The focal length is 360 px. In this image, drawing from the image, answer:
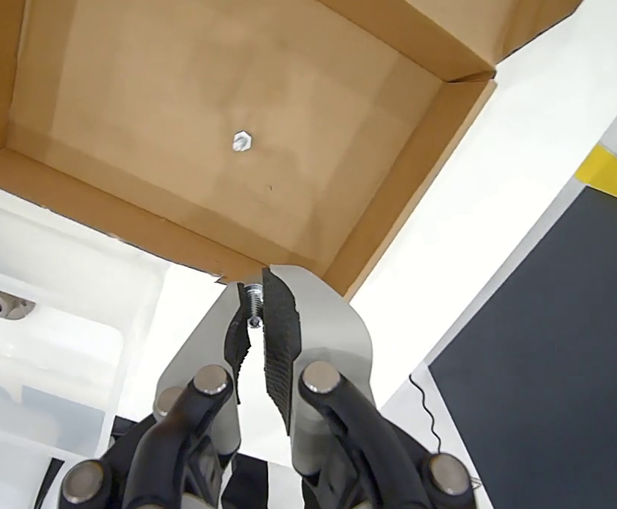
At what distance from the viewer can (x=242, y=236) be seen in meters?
0.33

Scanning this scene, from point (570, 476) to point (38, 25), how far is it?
1.07 metres

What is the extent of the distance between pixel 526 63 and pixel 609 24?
0.217 feet

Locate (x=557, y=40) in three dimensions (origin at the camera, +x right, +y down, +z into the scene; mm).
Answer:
(184, -159, 280)

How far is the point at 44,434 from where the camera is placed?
0.33 metres

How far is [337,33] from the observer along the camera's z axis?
272 millimetres

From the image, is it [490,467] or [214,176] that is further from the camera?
[490,467]

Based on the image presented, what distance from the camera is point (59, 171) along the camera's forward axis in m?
0.30

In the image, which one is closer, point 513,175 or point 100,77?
point 100,77

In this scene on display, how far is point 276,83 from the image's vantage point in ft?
0.93

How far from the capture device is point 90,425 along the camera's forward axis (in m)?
0.37

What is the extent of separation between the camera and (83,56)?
268 millimetres

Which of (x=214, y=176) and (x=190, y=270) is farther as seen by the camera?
(x=190, y=270)

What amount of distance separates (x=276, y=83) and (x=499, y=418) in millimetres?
1006

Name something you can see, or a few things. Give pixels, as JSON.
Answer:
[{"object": "short threaded silver bolt", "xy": [252, 303]}]

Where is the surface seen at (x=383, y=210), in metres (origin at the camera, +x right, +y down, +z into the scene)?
(0.054, -0.033, 0.286)

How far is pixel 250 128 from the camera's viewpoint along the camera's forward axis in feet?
0.96

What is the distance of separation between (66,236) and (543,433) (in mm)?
1004
